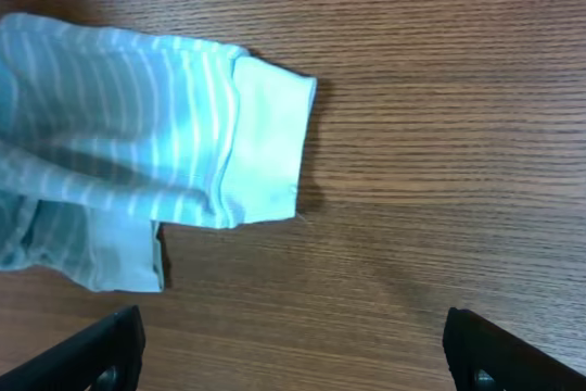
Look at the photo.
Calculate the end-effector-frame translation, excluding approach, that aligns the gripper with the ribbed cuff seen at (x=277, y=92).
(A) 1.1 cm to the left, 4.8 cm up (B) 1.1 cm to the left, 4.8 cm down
(A) 1.1 cm to the left, 4.8 cm up

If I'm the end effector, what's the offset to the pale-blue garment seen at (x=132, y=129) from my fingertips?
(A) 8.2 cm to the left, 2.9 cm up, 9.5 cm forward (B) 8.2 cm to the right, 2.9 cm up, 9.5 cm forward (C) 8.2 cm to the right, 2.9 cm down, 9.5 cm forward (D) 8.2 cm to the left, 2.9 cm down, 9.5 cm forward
(A) 8.2 cm to the left, 2.9 cm up, 9.5 cm forward

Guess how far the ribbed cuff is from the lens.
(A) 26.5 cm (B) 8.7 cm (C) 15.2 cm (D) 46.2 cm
(C) 15.2 cm

